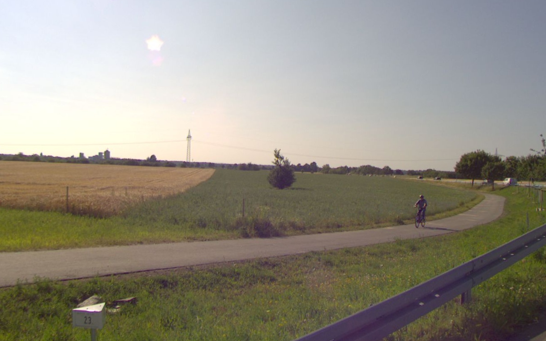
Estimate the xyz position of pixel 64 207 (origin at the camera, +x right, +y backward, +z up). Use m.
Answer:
(-8.90, -18.28, -1.52)

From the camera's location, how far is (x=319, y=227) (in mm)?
19973

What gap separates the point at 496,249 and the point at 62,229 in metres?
12.0

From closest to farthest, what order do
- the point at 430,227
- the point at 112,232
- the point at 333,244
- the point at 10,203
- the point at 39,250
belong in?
1. the point at 39,250
2. the point at 112,232
3. the point at 333,244
4. the point at 10,203
5. the point at 430,227

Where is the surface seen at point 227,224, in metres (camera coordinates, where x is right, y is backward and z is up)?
(-1.77, -17.21, -2.02)

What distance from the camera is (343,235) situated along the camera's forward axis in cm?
1777

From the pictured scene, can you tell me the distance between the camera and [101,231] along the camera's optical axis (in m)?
13.1

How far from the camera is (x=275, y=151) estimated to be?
76.6m

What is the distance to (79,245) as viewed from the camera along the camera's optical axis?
35.3 ft

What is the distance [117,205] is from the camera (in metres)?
19.5

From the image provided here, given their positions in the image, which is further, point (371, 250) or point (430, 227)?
point (430, 227)

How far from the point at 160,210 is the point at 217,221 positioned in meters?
3.64

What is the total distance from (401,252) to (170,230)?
25.0 feet

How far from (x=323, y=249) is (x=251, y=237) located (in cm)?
334

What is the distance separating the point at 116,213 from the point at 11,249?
872 cm

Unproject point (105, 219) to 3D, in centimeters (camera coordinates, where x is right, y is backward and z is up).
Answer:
(-679, -1747, -190)

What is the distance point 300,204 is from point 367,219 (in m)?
7.35

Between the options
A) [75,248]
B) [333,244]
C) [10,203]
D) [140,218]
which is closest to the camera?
[75,248]

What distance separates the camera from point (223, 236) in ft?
47.6

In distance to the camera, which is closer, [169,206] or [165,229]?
[165,229]

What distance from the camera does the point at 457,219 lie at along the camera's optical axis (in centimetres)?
3101

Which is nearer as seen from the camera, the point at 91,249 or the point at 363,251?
the point at 91,249

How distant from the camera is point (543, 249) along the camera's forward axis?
8258 mm
